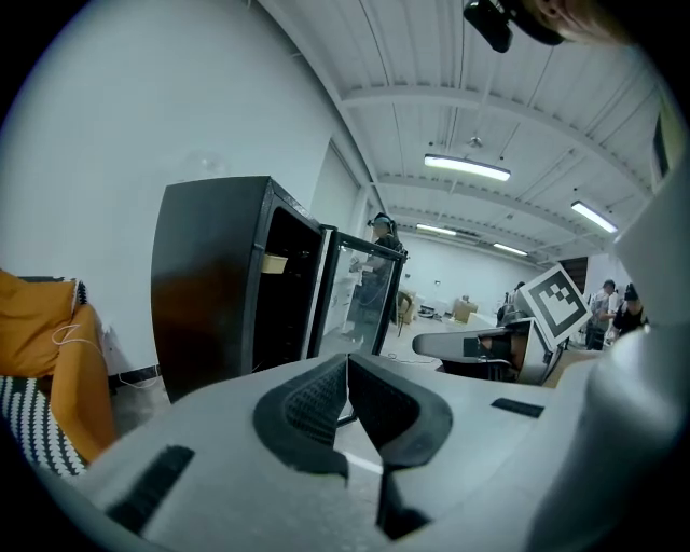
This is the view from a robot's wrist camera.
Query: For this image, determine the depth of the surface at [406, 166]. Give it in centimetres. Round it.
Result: Its depth is about 253 cm.
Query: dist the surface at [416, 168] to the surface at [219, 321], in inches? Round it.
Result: Somewhere around 134 in.
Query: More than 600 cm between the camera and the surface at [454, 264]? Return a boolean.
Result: false
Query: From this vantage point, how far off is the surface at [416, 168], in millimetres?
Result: Depth: 2513 mm.
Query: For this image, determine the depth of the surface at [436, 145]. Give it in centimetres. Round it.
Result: About 178 cm.
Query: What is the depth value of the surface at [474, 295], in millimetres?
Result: Close to 4181 mm.
